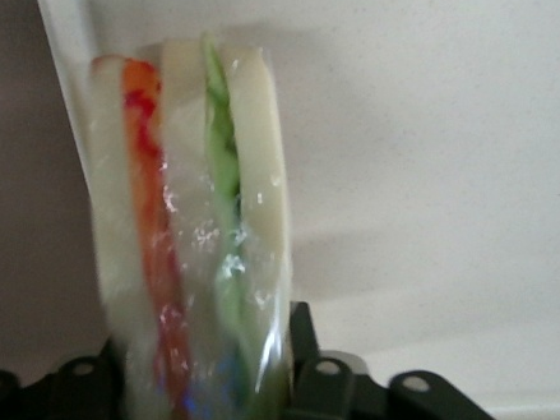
jaw tip to the wrapped sandwich seen at (194, 235) distance = 2 in
